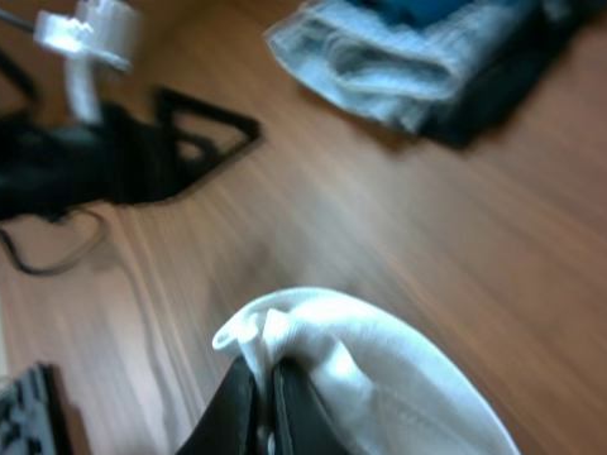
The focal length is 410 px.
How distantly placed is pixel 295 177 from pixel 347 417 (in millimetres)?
374

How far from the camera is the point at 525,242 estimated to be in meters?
0.358

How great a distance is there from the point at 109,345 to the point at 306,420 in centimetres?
42.7

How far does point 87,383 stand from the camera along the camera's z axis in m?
0.410

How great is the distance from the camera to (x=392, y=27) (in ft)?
1.351

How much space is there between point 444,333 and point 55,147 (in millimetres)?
312

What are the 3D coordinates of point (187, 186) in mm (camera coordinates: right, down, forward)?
(-68, -24, 235)

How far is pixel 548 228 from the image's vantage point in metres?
0.358

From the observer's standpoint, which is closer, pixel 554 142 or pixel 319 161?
pixel 554 142

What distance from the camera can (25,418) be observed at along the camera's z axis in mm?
380

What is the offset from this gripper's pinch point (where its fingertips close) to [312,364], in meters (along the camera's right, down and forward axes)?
(0.010, -0.003, 0.000)

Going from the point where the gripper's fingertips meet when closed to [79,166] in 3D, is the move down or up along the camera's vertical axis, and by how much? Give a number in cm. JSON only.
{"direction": "up", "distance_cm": 7.1}

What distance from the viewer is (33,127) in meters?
0.229

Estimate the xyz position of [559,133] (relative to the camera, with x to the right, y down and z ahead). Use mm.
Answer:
(235, -87, 394)

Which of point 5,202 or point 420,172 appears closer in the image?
point 5,202

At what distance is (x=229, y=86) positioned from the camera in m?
0.556

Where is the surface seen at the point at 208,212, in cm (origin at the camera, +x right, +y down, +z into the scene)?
(-11.1, -1.7, 46.8)

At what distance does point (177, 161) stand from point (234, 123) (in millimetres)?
47

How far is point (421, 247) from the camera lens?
0.380m

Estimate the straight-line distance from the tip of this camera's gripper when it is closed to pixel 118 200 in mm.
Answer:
174

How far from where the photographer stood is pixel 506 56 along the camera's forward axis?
41.6cm

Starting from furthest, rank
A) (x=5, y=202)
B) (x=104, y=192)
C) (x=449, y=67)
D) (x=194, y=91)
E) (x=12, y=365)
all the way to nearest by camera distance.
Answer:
(x=194, y=91) → (x=12, y=365) → (x=449, y=67) → (x=104, y=192) → (x=5, y=202)

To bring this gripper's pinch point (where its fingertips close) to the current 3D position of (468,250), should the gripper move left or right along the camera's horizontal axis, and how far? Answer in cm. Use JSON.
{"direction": "right", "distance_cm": 15.0}

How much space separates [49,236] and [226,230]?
26.7 cm

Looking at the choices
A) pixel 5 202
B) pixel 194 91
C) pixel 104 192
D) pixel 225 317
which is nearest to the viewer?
pixel 5 202

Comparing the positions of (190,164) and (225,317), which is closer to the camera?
(190,164)

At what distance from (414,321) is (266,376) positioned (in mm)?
290
